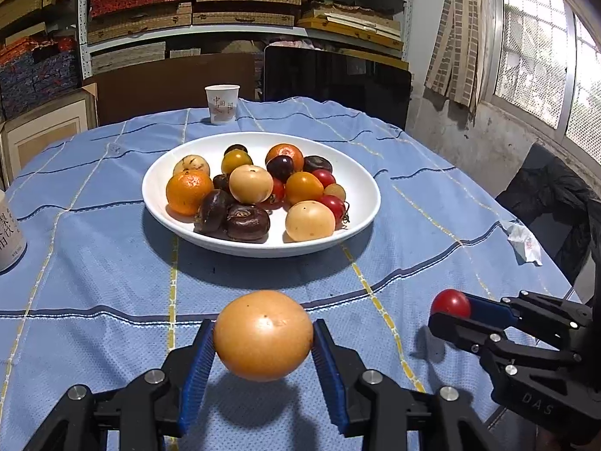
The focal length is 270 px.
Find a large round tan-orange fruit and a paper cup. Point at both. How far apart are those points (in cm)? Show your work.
Large round tan-orange fruit: pixel (262, 332), depth ≈ 10.2 cm
Paper cup: pixel (221, 97), depth ≈ 46.0 cm
Difference in the image plane ≈ 36.5 cm
Depth difference = 46.0 − 10.2 = 35.8 cm
Total distance = √(difference in the image plane² + depth difference²) = √(36.5² + 35.8²) = 51.1 cm
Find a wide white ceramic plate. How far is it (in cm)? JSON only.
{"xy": [363, 197], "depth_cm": 27.4}
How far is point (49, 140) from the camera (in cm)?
91.8
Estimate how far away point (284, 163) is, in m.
0.26
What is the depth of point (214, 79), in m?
1.10
